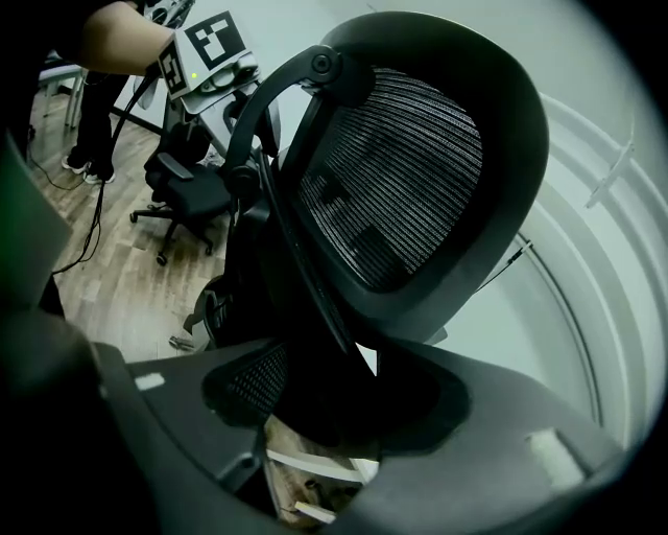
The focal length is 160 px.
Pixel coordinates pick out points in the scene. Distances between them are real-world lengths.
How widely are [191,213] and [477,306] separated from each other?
64.68 inches

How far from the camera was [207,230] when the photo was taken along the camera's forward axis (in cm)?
106.3

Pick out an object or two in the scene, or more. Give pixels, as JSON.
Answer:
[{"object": "backrest", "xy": [406, 178]}]

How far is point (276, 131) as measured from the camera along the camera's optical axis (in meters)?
0.183

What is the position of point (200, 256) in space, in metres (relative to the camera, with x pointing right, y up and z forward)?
(-0.960, 0.062, 0.937)

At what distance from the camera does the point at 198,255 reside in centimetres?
92.7

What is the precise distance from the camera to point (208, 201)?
0.724 meters

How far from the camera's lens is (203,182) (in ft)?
2.507

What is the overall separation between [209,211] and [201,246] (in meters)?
0.437

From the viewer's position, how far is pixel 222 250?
1099 millimetres

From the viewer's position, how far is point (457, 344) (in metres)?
0.742

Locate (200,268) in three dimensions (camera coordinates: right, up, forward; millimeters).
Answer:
(-919, -20, 898)

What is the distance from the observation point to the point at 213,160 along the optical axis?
88.6 centimetres
